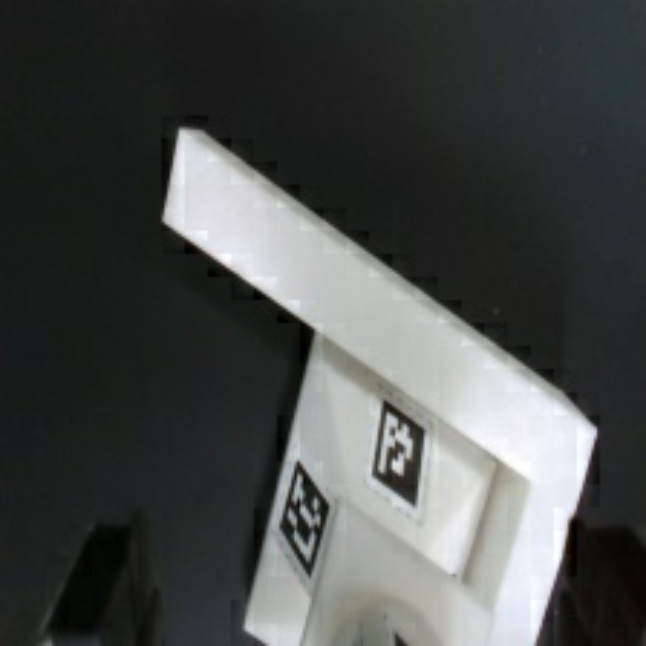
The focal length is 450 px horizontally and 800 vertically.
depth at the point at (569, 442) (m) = 0.182
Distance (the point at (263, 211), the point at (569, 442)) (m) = 0.131
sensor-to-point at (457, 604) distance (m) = 0.147
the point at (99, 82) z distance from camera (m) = 0.191
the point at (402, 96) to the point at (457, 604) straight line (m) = 0.114
